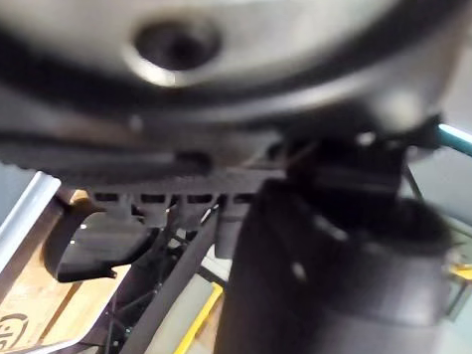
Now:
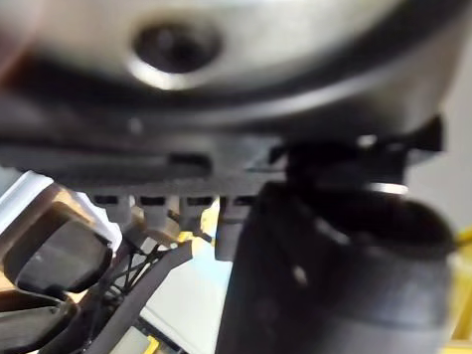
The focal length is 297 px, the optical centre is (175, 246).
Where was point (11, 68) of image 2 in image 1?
moved
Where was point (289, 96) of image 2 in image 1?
moved
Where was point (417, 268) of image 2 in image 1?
moved
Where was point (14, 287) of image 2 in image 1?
hidden
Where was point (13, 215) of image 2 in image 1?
hidden
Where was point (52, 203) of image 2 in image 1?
hidden
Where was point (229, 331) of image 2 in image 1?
on the gripper
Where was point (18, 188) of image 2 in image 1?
hidden
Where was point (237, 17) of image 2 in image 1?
moved
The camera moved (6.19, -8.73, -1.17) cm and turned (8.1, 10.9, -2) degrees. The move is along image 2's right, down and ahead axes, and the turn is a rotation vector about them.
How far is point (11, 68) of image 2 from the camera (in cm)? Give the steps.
In image 1: it moved, so can't triangulate
Depth ≈ 4.5 cm
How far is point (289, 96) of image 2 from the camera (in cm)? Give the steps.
In image 1: it moved, so can't triangulate
Depth ≈ 4.7 cm
